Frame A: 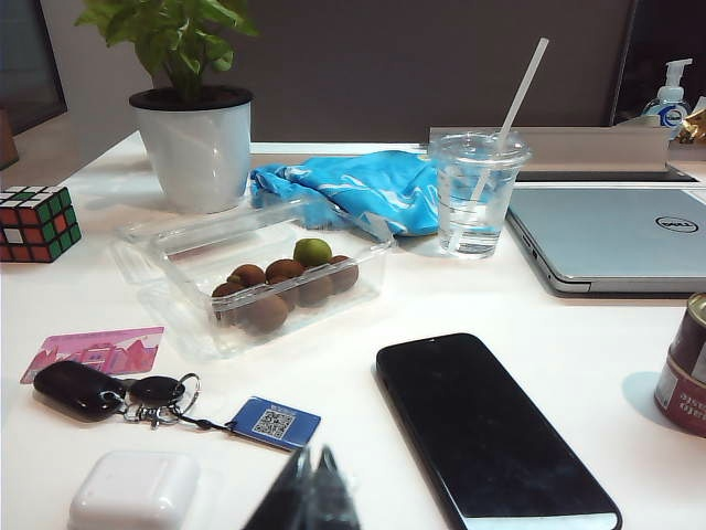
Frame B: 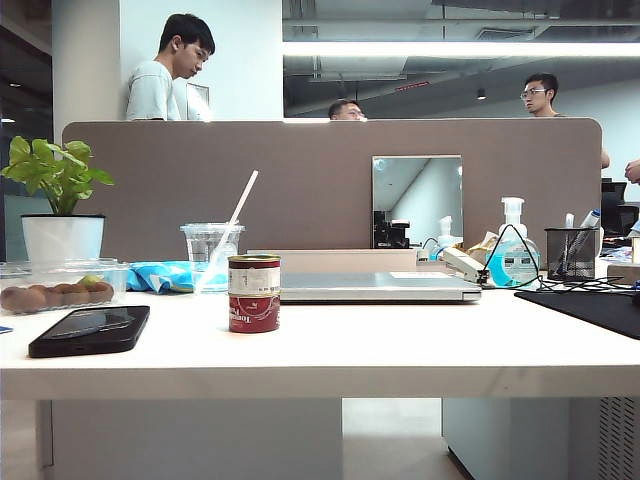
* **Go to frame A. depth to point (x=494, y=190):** 46.5 cm
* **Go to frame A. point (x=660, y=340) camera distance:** 38.8 cm
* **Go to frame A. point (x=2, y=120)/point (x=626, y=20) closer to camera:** point (x=626, y=20)
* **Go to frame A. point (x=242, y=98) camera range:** 57.3 cm
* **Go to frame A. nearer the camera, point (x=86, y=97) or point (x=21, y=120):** point (x=86, y=97)
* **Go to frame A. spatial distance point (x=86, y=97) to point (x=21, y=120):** 180.1 cm
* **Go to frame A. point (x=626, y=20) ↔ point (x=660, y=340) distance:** 54.4 cm
